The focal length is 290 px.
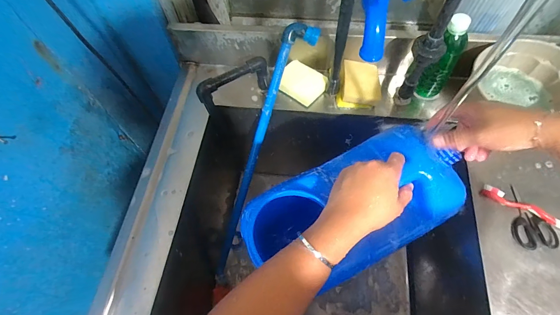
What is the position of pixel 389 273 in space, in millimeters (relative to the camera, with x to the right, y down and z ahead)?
(300, 316, 801)

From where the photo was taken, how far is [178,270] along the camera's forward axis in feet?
1.800

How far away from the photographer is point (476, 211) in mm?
509

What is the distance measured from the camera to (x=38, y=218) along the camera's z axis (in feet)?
1.903

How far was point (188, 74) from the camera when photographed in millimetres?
698

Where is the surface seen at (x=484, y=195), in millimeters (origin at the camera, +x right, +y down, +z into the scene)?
(359, 67, 515)

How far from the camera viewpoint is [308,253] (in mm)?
312

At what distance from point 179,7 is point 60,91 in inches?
12.66

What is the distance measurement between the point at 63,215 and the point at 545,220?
913 millimetres

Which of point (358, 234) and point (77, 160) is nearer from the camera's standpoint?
point (358, 234)

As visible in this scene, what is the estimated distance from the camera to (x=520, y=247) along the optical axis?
479 millimetres

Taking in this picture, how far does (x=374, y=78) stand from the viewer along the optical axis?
2.023ft

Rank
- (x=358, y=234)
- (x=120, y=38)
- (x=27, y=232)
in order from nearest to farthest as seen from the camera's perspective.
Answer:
(x=358, y=234)
(x=27, y=232)
(x=120, y=38)

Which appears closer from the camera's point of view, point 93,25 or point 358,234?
point 358,234

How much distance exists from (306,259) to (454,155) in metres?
0.250

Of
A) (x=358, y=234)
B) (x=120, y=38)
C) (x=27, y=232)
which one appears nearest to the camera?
(x=358, y=234)

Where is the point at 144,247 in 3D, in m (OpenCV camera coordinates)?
(-0.240, 0.159, 0.520)

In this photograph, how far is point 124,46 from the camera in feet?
2.434

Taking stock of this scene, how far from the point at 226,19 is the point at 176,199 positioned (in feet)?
1.564

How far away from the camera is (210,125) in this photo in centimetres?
63.0

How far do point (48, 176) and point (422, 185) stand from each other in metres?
0.681

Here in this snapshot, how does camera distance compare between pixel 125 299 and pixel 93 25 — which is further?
pixel 93 25

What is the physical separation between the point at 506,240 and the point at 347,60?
44.0cm
